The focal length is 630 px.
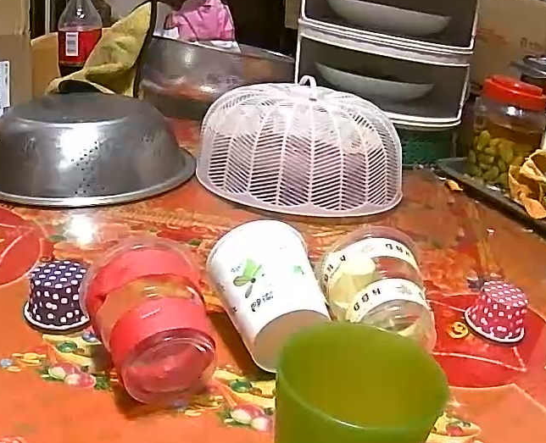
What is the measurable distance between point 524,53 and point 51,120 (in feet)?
2.80

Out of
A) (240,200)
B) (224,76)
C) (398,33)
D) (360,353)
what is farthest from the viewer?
(224,76)

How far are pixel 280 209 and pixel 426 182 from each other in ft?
0.83

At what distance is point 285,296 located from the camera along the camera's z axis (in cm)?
36.4

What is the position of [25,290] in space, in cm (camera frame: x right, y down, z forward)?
(-18.1, 4.8, 43.9)

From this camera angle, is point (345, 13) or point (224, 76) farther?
point (224, 76)

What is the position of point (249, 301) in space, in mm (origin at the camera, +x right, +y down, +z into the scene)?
(-14, 47, 370)

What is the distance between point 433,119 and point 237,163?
1.054ft

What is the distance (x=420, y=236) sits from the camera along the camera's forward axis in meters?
0.62

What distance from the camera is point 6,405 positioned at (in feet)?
1.07

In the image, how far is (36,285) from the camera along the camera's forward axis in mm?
390

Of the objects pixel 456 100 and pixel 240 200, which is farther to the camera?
pixel 456 100

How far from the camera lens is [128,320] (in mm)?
326

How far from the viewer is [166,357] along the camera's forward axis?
0.33 meters

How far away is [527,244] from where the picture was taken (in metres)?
0.65

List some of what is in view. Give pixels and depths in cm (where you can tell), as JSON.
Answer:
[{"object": "white mesh food cover", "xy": [302, 147]}, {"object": "clear jar-like cup", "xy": [382, 283]}, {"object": "steel colander", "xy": [81, 147], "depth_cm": 60.5}, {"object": "red-banded clear cup", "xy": [153, 321]}, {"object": "white paper cup", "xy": [264, 287], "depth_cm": 37.1}, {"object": "green plastic cup", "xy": [353, 429], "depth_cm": 22.4}]

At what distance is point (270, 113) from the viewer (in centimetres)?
61.7

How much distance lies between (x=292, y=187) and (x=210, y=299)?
0.18 meters
